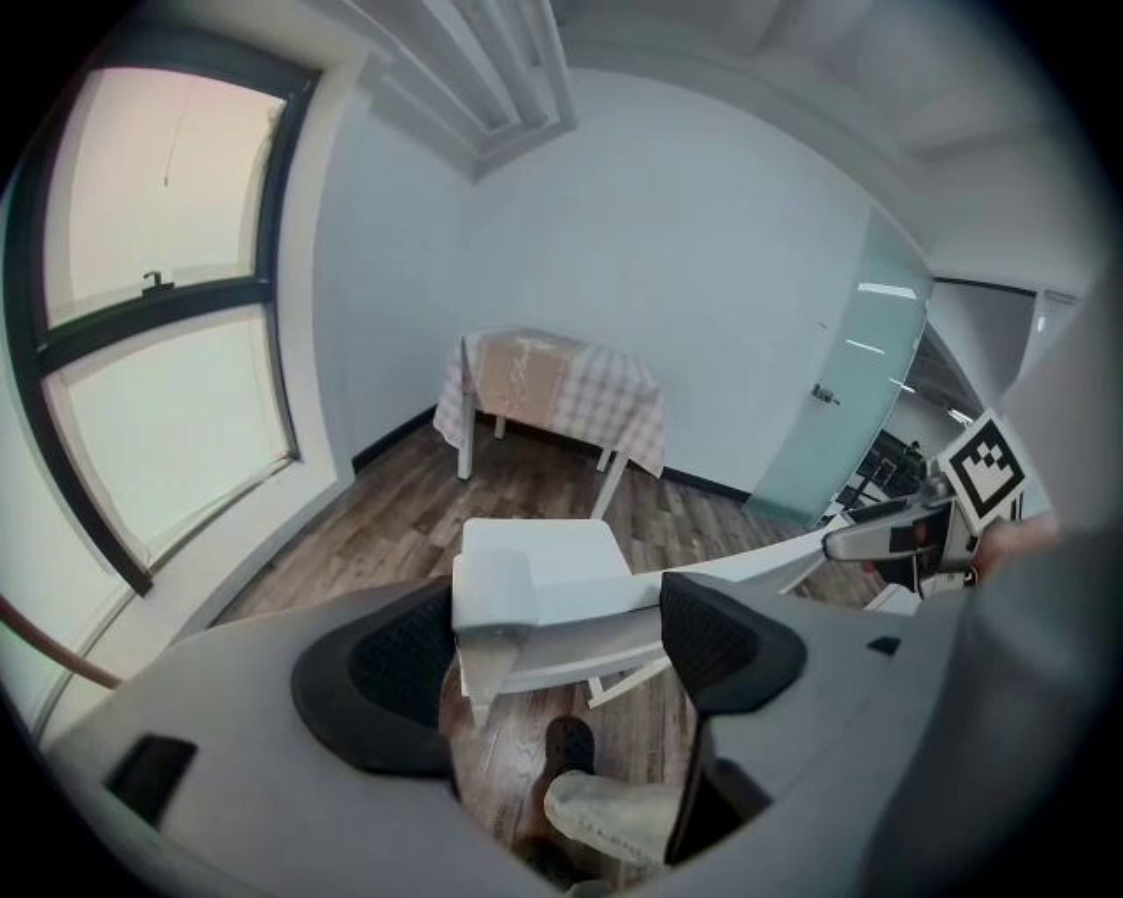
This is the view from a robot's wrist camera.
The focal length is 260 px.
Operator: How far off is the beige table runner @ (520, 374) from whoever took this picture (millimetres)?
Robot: 981 millimeters
